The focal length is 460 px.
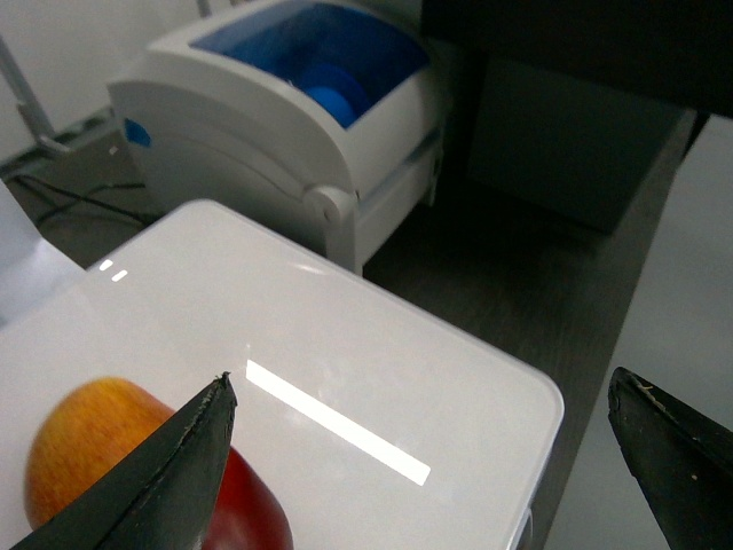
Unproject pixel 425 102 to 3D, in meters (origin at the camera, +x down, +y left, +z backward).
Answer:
(-0.140, -0.036, -0.352)

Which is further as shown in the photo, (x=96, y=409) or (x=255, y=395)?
(x=255, y=395)

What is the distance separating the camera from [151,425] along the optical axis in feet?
0.554

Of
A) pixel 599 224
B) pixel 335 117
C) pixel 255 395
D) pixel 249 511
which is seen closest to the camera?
pixel 249 511

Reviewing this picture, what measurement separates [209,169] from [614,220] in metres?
0.364

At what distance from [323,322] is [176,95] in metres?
0.182

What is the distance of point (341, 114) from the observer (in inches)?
11.38

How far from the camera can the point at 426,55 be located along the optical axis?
0.354 metres

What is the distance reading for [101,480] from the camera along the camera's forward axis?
0.232ft

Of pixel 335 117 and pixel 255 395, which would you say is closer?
pixel 255 395

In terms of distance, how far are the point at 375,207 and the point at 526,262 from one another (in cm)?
17.0

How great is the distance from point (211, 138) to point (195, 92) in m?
0.030

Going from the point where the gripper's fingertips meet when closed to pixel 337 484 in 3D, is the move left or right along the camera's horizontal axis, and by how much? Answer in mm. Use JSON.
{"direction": "left", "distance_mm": 28}

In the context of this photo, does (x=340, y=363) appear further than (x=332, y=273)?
No

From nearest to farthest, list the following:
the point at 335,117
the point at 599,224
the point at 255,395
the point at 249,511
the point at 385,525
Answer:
the point at 249,511, the point at 385,525, the point at 255,395, the point at 335,117, the point at 599,224

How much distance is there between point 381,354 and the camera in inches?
10.32

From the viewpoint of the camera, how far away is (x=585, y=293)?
0.404m

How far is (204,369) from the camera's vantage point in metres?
0.247

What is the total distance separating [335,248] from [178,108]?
142 millimetres

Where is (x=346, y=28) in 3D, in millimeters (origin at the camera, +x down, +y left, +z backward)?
(-194, 24, -346)

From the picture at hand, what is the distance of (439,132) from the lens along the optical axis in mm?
397

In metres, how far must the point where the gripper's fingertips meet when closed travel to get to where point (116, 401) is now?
0.136

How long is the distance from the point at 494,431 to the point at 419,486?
1.95 inches

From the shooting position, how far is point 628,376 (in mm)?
93

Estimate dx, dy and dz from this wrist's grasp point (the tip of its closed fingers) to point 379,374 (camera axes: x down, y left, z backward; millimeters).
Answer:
(27, 8, -154)

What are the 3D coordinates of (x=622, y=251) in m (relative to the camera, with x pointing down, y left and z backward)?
(-0.032, -0.235, -0.442)

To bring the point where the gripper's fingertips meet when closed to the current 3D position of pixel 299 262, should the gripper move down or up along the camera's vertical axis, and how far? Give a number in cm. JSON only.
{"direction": "up", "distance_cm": 3.7}
